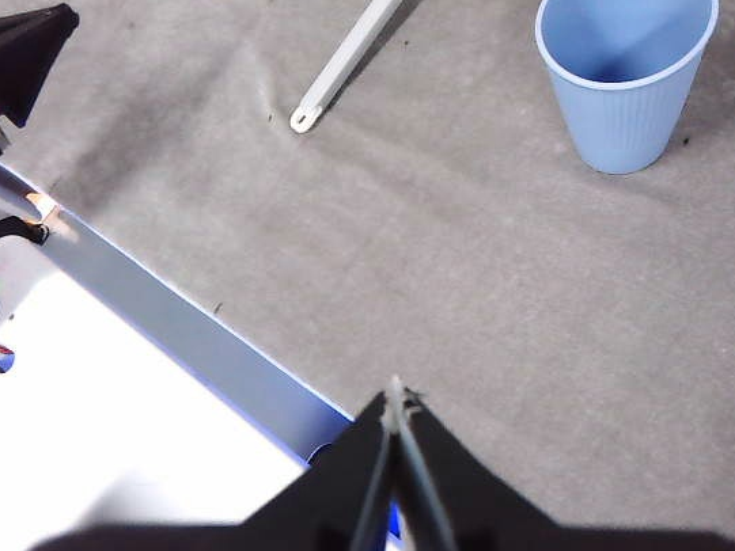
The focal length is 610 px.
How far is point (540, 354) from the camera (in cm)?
36.5
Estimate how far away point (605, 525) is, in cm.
32.5
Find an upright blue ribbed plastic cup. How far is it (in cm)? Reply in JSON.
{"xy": [624, 67], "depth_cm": 36.8}
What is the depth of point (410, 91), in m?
0.457
